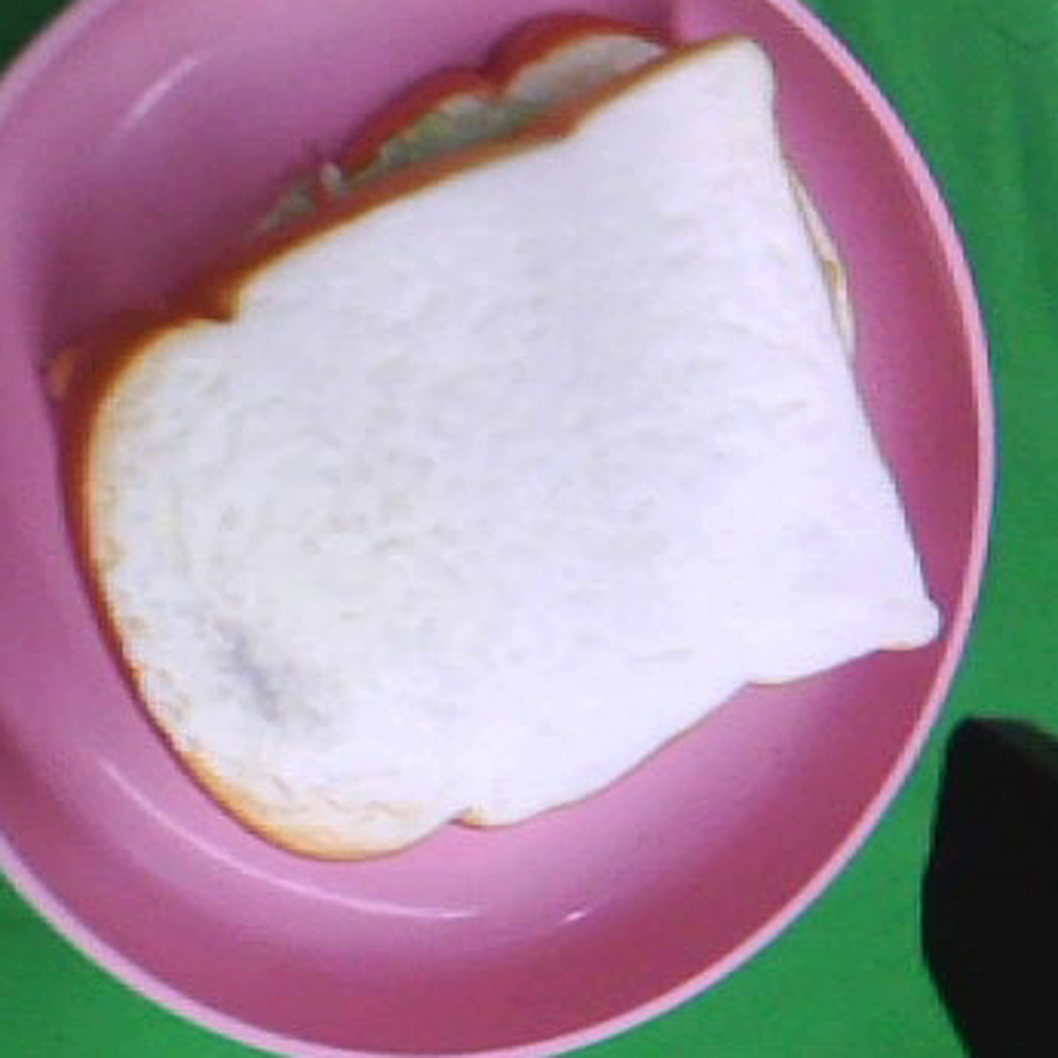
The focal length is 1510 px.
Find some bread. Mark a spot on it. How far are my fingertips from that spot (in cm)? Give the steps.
Where the fingertips would meet: pixel (333, 836), depth ~ 12.1 cm
Bread: pixel (501, 476), depth ~ 24.6 cm
Ahead = object depth - fingertip depth = 24.6 - 12.1 = 12.5 cm
Right of the fingertips ~ 2.7 cm
Down from the fingertips ~ -2.5 cm
Distance = sqrt(ahead**2 + right**2 + down**2) = sqrt(12.5**2 + 2.7**2 + (-2.5)**2) = 13.0 cm
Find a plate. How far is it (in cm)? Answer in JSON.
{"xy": [161, 115], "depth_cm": 26.1}
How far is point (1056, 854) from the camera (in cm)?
10.3
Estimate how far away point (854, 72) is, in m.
0.27
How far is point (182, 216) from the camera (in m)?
0.27
